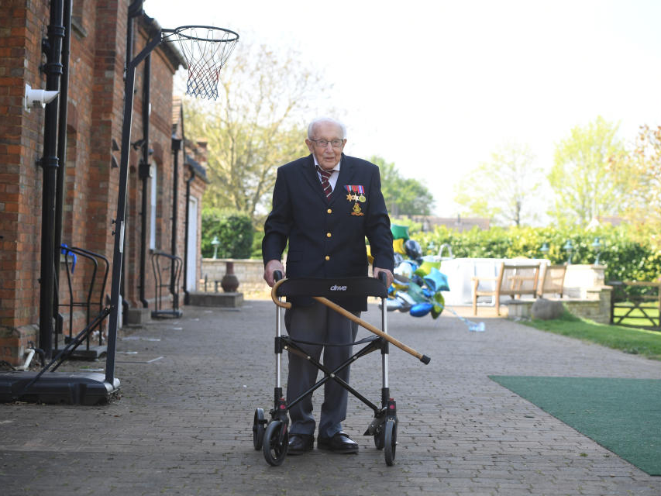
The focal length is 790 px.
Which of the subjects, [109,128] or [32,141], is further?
[109,128]

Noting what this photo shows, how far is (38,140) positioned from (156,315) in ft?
25.2

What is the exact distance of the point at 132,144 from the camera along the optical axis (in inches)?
550

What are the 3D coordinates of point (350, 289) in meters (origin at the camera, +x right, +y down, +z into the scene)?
(0.11, 0.23, 4.40)

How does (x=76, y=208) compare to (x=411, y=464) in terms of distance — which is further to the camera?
(x=76, y=208)

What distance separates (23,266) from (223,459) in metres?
4.40

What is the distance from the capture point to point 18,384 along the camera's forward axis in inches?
241

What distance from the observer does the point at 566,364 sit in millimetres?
9932

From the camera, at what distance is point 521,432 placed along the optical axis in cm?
553

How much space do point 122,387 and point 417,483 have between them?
3.74 meters

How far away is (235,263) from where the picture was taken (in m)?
29.9

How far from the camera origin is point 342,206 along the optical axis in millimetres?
4754

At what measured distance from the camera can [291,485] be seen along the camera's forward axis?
398 centimetres

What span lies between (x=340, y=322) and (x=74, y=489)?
1.76 m

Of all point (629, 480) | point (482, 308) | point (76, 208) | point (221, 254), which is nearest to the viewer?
point (629, 480)

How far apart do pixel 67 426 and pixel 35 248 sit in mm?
3515

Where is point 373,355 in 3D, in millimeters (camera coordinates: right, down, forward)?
(569, 1408, 10393)

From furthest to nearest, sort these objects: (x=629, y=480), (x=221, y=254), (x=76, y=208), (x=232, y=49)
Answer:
(x=221, y=254)
(x=76, y=208)
(x=232, y=49)
(x=629, y=480)

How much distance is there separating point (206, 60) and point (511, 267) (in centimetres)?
1191

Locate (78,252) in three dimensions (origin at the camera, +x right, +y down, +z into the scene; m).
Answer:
(-2.84, 0.05, 8.92)

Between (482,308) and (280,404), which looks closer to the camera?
(280,404)

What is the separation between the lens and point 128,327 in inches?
514

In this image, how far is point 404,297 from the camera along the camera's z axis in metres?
14.7
